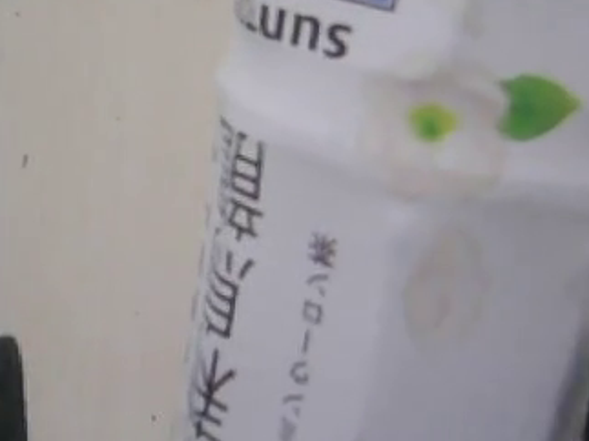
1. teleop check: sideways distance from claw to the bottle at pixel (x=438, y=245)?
0.5 in to the right.
